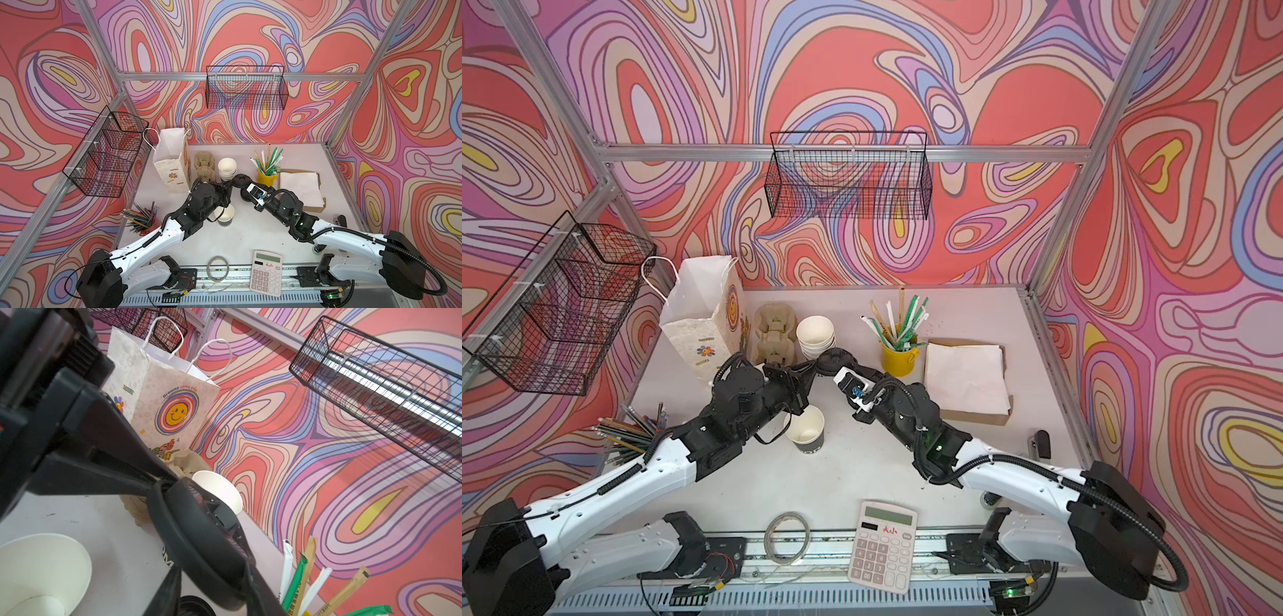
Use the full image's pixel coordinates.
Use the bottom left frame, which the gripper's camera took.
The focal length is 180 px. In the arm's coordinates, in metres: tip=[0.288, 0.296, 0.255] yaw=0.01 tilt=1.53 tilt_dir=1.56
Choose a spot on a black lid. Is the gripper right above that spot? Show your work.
Black lid: pixel (193, 522)
Going straight down, the gripper lands at: (212, 574)
Gap right in the image: about -0.022 m
Gap up in the image: about 0.007 m
Image right, in the arm's axes = (cos(yaw), sin(yaw)) = (cos(0.01), sin(0.01)) = (1.000, 0.010)
Image up, in the arm's axes = (-sin(yaw), cos(yaw)) = (-0.010, 1.000)
Move = gap right * image right + gap up * image up = -0.022 * (1.000, 0.010) + 0.007 * (-0.010, 1.000) = (-0.022, 0.007) m
Goal = tip + move = (0.288, 0.296) + (-0.022, 0.007) = (0.266, 0.303) m
Distance to move = sqrt((-0.022)^2 + 0.007^2) = 0.023 m
Lined up (within 0.02 m)? 0.023 >= 0.02, so no
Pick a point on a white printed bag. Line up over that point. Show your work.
White printed bag: pixel (162, 401)
Going straight down, the gripper lands at: (212, 574)
Gap right in the image: about -0.101 m
Gap up in the image: about 0.320 m
Image right, in the arm's axes = (cos(yaw), sin(yaw)) = (cos(0.01), sin(0.01)) = (1.000, 0.010)
Image up, in the arm's axes = (-sin(yaw), cos(yaw)) = (-0.010, 1.000)
Move = gap right * image right + gap up * image up = -0.101 * (1.000, 0.010) + 0.320 * (-0.010, 1.000) = (-0.104, 0.319) m
Goal = tip + move = (0.288, 0.296) + (-0.104, 0.319) = (0.184, 0.615) m
Distance to move = sqrt((-0.104)^2 + 0.319^2) = 0.336 m
Already lined up (within 0.02 m)? 0.336 >= 0.02, so no
